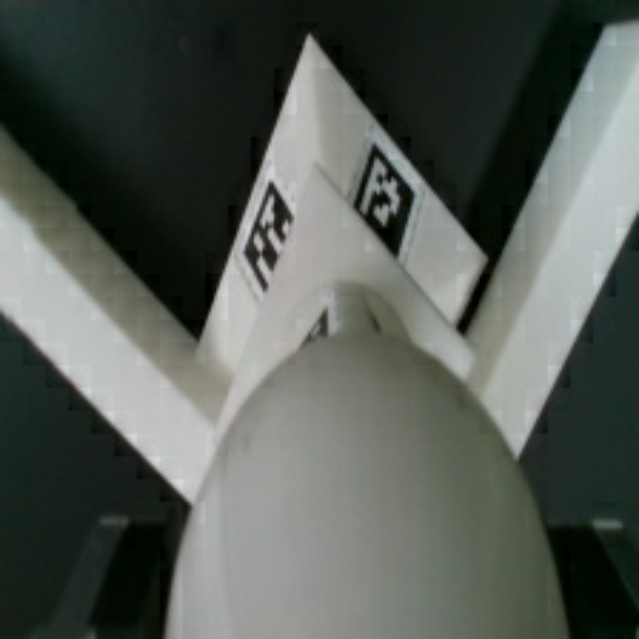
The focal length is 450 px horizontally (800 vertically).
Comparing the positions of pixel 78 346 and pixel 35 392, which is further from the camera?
pixel 35 392

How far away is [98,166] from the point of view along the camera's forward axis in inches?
7.24

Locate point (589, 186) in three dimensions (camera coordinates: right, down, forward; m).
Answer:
(0.090, -0.025, 0.155)

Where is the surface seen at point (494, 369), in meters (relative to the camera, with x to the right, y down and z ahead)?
(0.062, 0.011, 0.165)

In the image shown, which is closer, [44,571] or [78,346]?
[78,346]

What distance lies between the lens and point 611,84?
6.03 inches

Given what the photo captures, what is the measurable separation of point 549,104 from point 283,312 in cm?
12.3

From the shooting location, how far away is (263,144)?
0.600ft

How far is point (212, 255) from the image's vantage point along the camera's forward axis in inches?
7.48

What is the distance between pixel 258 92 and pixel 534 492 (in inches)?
6.25

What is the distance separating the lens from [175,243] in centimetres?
18.9

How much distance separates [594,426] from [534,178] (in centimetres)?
7.2

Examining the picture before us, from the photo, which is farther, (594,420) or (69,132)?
(594,420)

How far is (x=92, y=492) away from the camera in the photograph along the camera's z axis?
8.16 inches

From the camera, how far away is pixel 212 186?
185 mm

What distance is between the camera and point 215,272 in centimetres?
19.1

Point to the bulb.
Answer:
(358,472)

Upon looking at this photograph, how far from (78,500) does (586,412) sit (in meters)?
0.231
